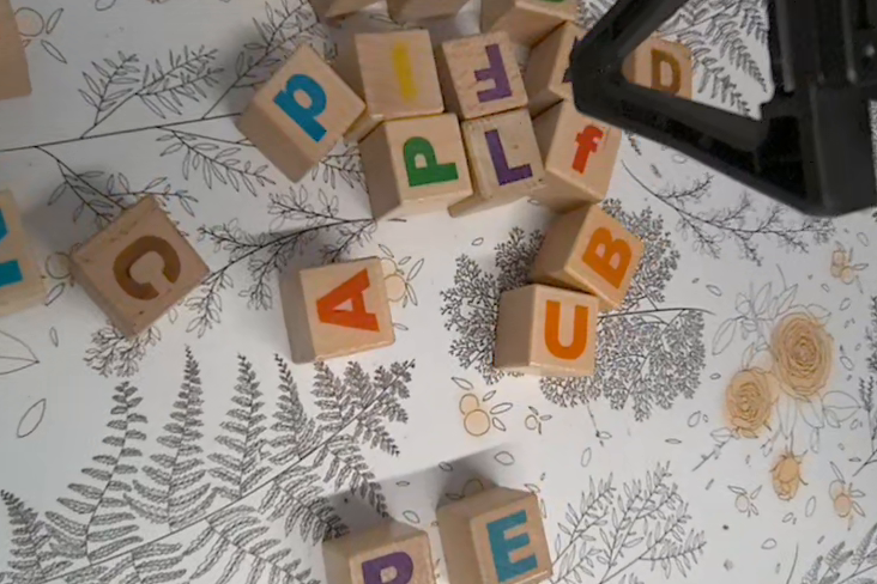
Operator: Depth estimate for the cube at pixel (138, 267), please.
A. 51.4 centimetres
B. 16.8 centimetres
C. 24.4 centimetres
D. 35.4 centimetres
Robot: C. 24.4 centimetres
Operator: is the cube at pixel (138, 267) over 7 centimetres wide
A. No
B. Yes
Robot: A. No
